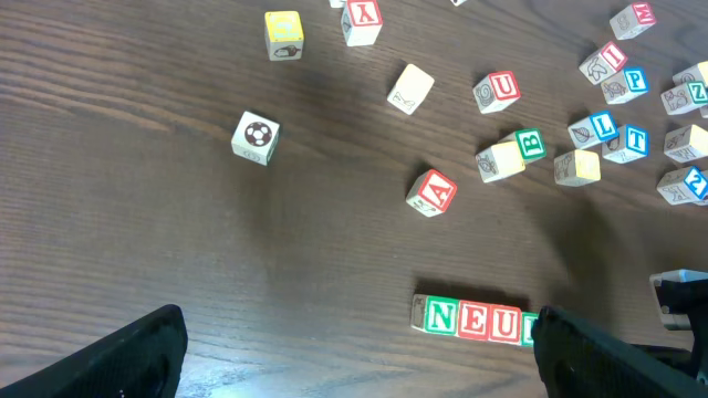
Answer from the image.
Question: Estimate the wooden cube @ (406,95)'s real width, not how big it looks in the image. Round it.
Answer: 0.03 metres

